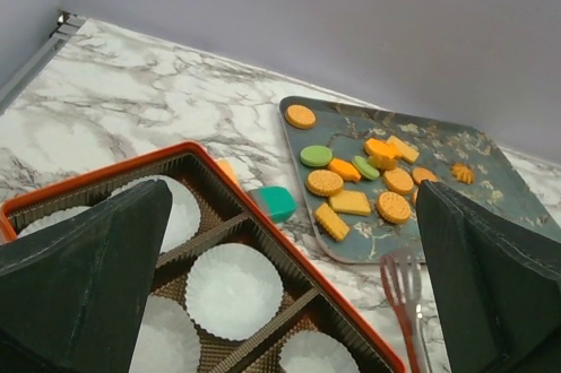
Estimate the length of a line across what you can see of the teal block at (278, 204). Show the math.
Actual span: about 4.8 cm
Edges: (264, 187), (289, 217)
Span in pixels = sqrt((289 - 264)^2 + (217 - 187)^2) = 39 px
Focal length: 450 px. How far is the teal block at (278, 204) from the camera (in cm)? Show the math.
Depth = focal length * actual span / span in pixels = 450 * 4.8 / 39 = 55.4 cm
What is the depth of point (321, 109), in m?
0.738
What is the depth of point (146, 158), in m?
0.456
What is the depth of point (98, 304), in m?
0.099
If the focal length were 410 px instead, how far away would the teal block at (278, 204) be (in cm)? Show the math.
Depth = focal length * actual span / span in pixels = 410 * 4.8 / 39 = 50.5 cm
